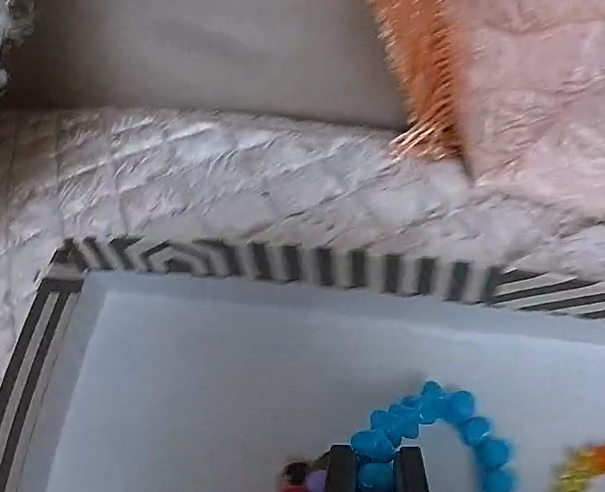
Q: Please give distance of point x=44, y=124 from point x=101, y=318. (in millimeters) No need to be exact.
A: about 194 mm
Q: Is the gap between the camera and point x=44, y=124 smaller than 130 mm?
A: no
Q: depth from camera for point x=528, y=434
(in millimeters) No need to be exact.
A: about 140 mm
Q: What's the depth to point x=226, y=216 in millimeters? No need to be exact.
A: about 226 mm
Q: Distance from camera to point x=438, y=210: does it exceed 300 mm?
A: no
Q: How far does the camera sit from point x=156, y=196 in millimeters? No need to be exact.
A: about 242 mm
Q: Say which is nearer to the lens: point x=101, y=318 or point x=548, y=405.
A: point x=548, y=405
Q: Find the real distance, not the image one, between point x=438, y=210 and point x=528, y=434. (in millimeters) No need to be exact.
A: about 106 mm
